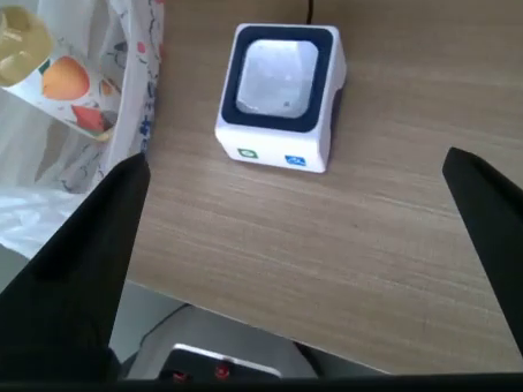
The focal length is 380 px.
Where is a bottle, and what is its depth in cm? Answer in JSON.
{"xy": [28, 61], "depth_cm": 30.9}
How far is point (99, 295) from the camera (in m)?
0.085
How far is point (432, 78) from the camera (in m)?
0.369
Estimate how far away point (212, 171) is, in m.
0.393
